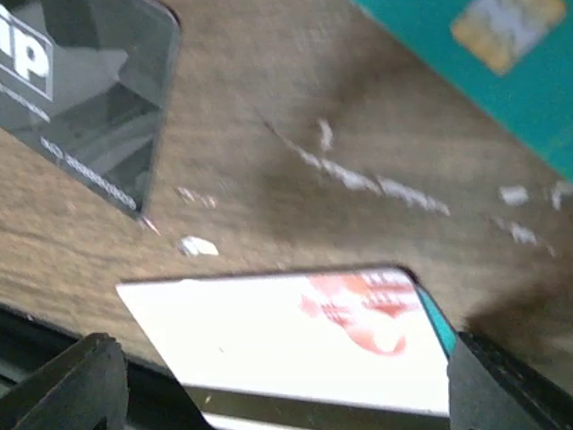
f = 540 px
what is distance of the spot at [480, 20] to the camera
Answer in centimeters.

6.4 cm

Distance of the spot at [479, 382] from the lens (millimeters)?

89 mm

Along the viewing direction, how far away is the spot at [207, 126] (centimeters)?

9.7 cm

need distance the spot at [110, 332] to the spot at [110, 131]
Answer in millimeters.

81 mm

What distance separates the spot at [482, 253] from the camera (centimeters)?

8.5 cm

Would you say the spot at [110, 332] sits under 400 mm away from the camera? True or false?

true

